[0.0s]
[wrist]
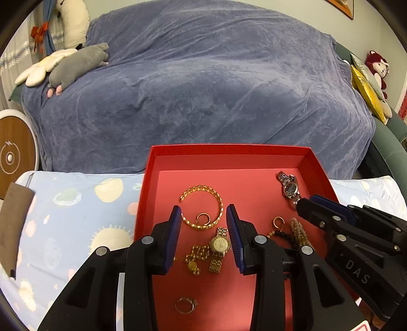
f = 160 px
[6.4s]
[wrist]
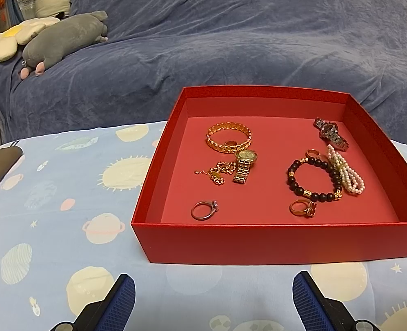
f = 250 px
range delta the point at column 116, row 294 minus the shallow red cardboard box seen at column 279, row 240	-72 mm
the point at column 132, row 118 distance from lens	808 mm
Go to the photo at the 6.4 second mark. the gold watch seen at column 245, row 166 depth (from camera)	258 mm
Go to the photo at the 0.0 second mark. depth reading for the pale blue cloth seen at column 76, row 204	177 mm
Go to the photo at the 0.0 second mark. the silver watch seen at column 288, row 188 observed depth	207 mm
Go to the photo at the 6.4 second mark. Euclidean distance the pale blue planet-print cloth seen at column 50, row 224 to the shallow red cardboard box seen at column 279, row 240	223 mm
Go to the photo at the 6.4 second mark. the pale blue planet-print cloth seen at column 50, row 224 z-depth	226 mm
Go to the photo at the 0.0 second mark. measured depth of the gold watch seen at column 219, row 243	156 mm
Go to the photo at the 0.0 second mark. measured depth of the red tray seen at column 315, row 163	196 mm
